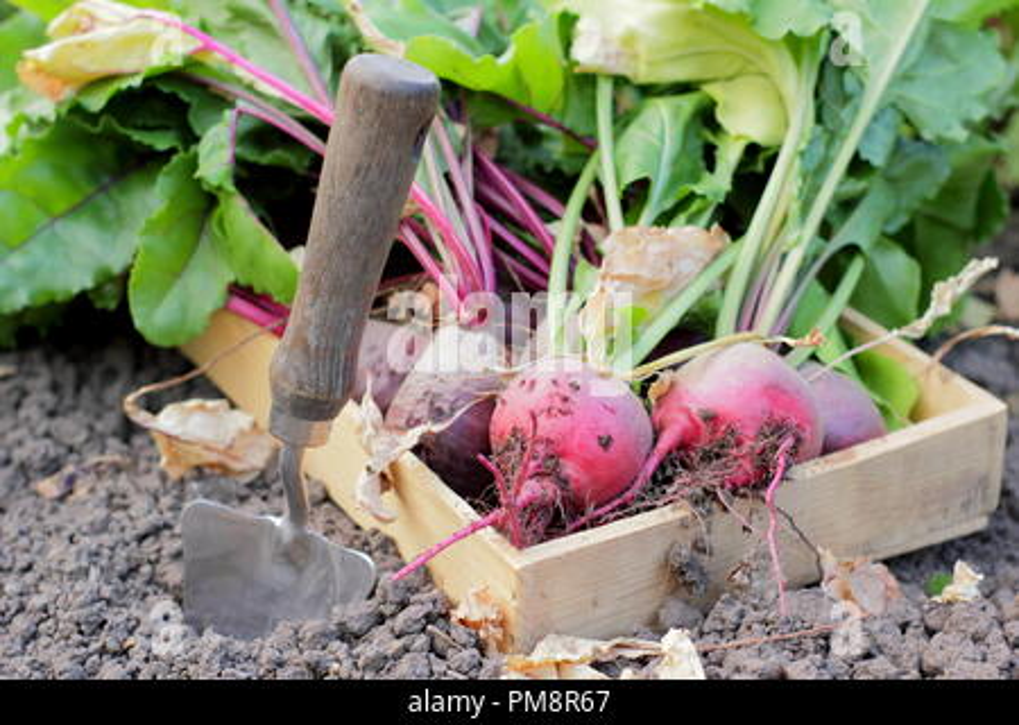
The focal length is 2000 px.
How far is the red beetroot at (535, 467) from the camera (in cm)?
64.2
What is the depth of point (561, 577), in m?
0.676
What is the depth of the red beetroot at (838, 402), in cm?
70.6
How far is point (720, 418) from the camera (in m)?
0.656
